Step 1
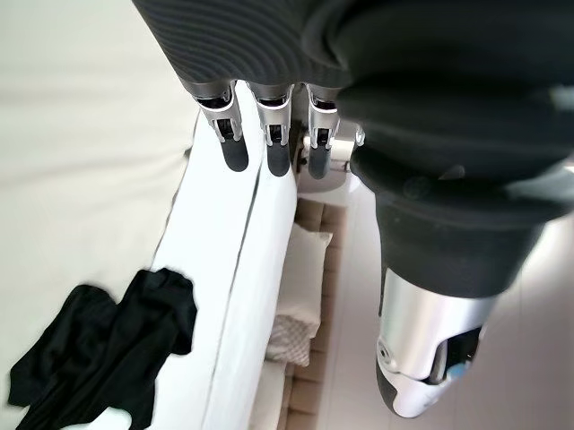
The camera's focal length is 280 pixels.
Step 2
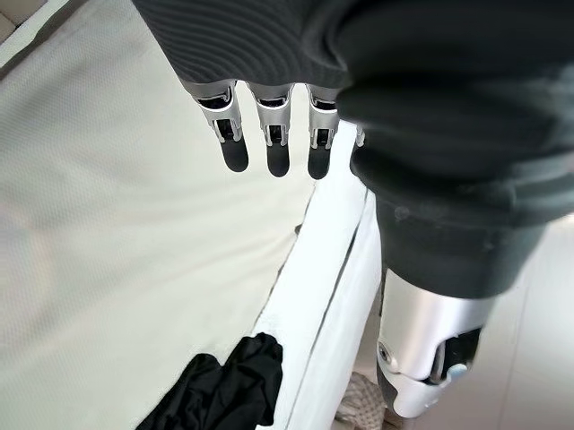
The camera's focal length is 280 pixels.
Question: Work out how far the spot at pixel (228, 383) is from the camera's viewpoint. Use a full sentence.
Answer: From where the picture was taken, the spot at pixel (228, 383) is about 49.2 cm away.

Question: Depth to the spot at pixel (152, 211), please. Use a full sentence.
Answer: In this image, the depth of the spot at pixel (152, 211) is roughly 31.9 cm.

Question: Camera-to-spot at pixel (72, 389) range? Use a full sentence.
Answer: The estimated depth of the spot at pixel (72, 389) from the camera is 29.4 cm.

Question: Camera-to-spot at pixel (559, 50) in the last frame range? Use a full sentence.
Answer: In camera coordinates, the spot at pixel (559, 50) in the last frame has a depth of 4.1 cm.

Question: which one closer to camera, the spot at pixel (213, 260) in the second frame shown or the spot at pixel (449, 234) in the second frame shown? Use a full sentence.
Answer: Of the two, the spot at pixel (213, 260) in the second frame shown and the spot at pixel (449, 234) in the second frame shown, the one nearest the camera is the spot at pixel (449, 234) in the second frame shown.

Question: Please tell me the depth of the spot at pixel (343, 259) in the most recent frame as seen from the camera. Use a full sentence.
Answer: The scene depth at the spot at pixel (343, 259) in the most recent frame is 89.6 cm.

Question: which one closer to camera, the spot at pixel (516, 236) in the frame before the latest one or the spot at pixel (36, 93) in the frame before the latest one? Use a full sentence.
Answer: Checking the spot at pixel (516, 236) in the frame before the latest one against the spot at pixel (36, 93) in the frame before the latest one, the one with less depth is the spot at pixel (516, 236) in the frame before the latest one.

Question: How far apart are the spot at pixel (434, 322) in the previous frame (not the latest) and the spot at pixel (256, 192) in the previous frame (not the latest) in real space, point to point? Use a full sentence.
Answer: In the real scene, the spot at pixel (434, 322) in the previous frame (not the latest) and the spot at pixel (256, 192) in the previous frame (not the latest) are separated by 91.3 cm, point to point.

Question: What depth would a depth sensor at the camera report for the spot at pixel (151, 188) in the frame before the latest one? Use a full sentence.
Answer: From where the picture was taken, the spot at pixel (151, 188) in the frame before the latest one is about 47.0 cm away.

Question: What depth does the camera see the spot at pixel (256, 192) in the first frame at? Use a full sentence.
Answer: The spot at pixel (256, 192) in the first frame sits 96.0 cm from the camera.

